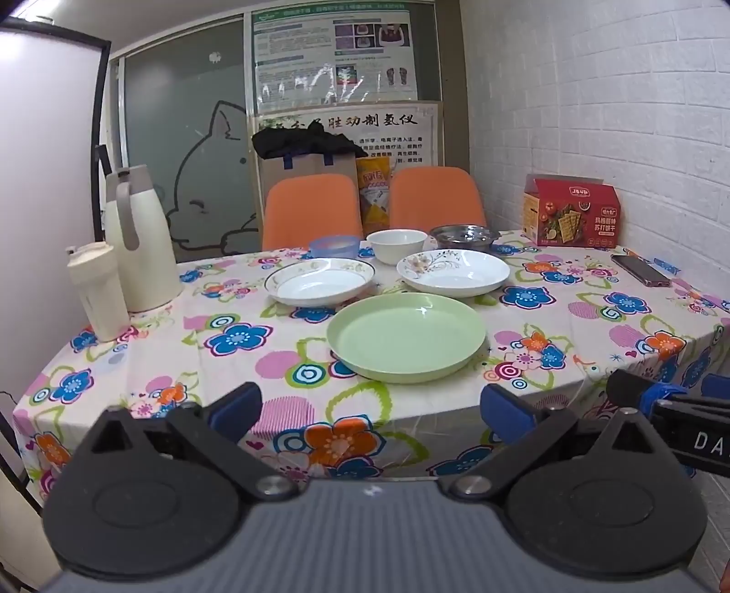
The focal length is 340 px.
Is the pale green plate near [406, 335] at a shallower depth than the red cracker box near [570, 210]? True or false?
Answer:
True
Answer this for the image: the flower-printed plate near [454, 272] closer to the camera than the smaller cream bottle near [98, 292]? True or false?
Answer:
False
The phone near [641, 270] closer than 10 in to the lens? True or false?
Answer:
False
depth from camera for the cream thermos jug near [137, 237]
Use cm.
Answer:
44.0 cm
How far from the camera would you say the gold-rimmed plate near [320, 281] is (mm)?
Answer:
562 mm
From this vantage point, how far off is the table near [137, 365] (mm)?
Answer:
354 mm
